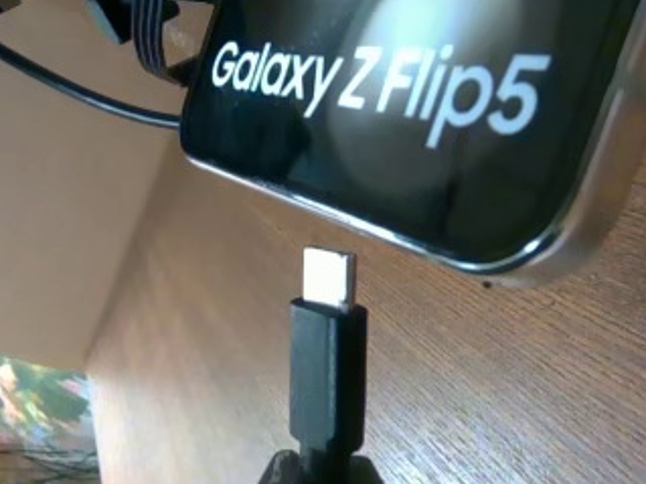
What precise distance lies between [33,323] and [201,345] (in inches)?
15.15

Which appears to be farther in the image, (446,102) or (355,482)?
(355,482)

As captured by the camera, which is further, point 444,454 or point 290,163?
point 444,454

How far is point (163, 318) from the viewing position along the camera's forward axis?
553mm

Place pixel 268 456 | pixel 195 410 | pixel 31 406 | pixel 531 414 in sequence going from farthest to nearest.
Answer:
1. pixel 31 406
2. pixel 195 410
3. pixel 268 456
4. pixel 531 414

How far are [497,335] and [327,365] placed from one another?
0.148m

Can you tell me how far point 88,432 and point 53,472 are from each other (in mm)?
179

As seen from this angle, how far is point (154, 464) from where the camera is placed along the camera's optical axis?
46.5 cm

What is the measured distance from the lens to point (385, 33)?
0.068 meters

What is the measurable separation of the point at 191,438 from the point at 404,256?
218 millimetres

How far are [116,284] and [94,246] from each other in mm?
50

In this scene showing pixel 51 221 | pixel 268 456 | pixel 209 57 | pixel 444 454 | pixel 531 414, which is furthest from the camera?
pixel 51 221

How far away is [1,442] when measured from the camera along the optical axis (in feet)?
6.912

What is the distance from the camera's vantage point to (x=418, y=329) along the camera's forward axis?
0.852 ft

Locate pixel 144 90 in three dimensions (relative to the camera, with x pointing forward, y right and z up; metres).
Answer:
(0.675, -0.182, 0.155)

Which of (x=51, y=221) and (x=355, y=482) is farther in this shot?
(x=51, y=221)

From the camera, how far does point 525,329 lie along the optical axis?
0.212m

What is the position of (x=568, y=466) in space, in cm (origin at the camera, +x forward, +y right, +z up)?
(18.3, 6.9, -6.3)

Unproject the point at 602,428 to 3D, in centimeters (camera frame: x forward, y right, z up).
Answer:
(17.7, 7.6, -5.1)

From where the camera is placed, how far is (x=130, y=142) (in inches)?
28.14

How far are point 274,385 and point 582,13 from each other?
0.315m

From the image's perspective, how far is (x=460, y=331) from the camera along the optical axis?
238 millimetres

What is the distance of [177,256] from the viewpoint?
22.61 inches
